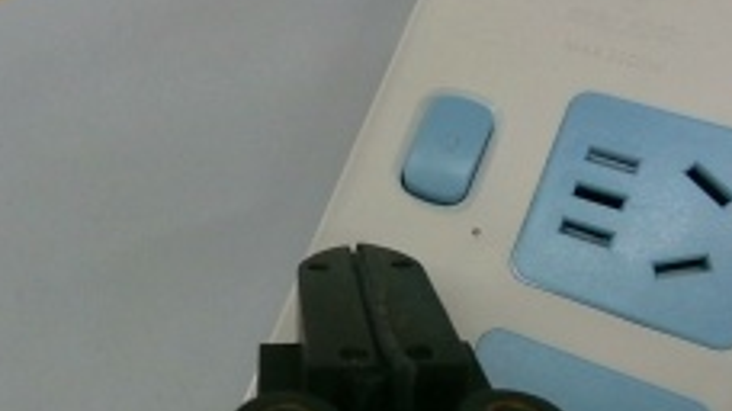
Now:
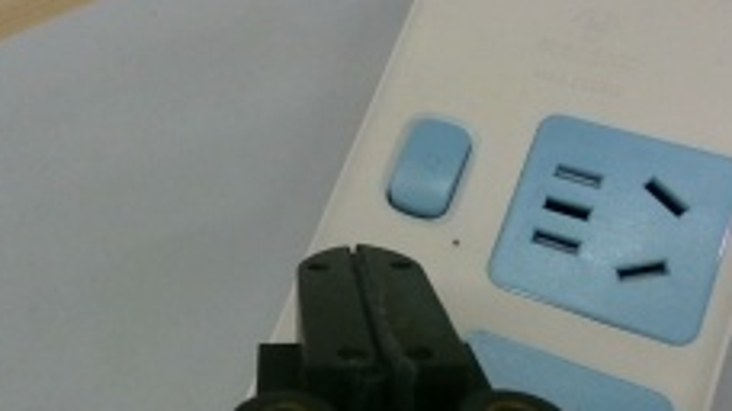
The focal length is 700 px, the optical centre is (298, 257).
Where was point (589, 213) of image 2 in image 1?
[623, 202]
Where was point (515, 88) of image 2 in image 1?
[543, 61]
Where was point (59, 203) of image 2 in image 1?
[49, 180]
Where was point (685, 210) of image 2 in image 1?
[730, 199]
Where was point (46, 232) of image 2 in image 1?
[35, 211]
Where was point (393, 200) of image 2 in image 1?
[407, 185]
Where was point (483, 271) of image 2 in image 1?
[504, 264]
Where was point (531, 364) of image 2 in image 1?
[556, 367]
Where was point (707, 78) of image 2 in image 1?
out of view
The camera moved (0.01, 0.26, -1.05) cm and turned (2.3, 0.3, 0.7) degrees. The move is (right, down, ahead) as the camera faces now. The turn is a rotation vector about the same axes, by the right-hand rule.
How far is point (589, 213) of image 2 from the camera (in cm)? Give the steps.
Same point in image 1: (623, 202)
Lens distortion: small
Corrected for the turn = (623, 202) rotated by (-2.3, -0.3, -0.7) degrees = (617, 226)
Shift in x = 617 − 589 = 28 px
Pixels from centre = 617 − 298 = 319 px
Depth = (focal length × move right − pixels from centre × move ahead) / shift = (700 × 0.01 − 319 × (-1.05)) / 28 = (7 − (-334.95)) / 28 = 341.95 / 28 = 12.2 cm
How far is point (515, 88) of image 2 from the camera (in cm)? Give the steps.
Same point in image 1: (543, 61)
Lens distortion: small
Corrected for the turn = (543, 61) rotated by (-2.3, -0.3, -0.7) degrees = (534, 88)
Shift in x = 534 − 515 = 19 px
Pixels from centre = 534 − 298 = 236 px
Depth = (focal length × move right − pixels from centre × move ahead) / shift = (700 × 0.01 − 236 × (-1.05)) / 19 = (7 − (-247.8)) / 19 = 254.8 / 19 = 13.4 cm
